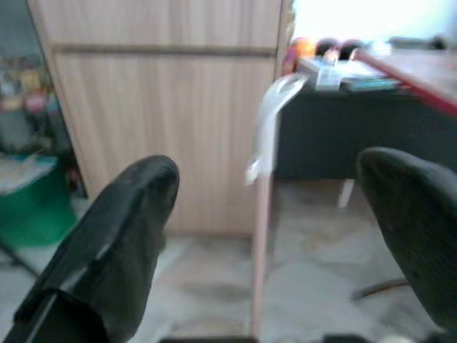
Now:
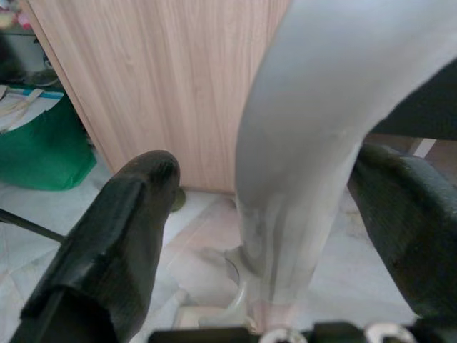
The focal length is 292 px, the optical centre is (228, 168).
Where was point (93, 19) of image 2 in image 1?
[111, 101]
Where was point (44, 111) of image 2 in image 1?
[40, 172]
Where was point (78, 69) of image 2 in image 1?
[91, 136]
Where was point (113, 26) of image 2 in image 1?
[125, 105]
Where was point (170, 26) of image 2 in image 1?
[167, 105]
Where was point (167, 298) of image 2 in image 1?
[157, 327]
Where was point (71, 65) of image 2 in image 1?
[85, 133]
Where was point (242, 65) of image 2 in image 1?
[215, 129]
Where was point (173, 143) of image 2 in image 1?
hidden
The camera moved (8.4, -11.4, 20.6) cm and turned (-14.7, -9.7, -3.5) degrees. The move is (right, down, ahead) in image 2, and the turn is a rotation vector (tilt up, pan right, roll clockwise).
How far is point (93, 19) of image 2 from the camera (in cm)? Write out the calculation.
Match in image 1: (111, 101)
Lens distortion: small
Corrected for the turn = (111, 101) rotated by (14.7, 9.7, 3.5) degrees = (164, 15)
Shift in x = 164 - 93 = 71 px
Pixels from centre = 164 - 228 = -64 px
Depth = (focal length * move right - pixels from centre * move ahead) / shift = (292 * 8.4 - (-64) * 20.6) / 71 = (2452.8 - (-1318.4)) / 71 = 3771.2 / 71 = 53.1 cm
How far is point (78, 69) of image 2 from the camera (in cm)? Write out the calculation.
Match in image 1: (91, 136)
Lens distortion: small
Corrected for the turn = (91, 136) rotated by (14.7, 9.7, 3.5) degrees = (145, 54)
Shift in x = 145 - 78 = 67 px
Pixels from centre = 145 - 228 = -83 px
Depth = (focal length * move right - pixels from centre * move ahead) / shift = (292 * 8.4 - (-83) * 20.6) / 67 = (2452.8 - (-1709.8)) / 67 = 4162.6 / 67 = 62.1 cm
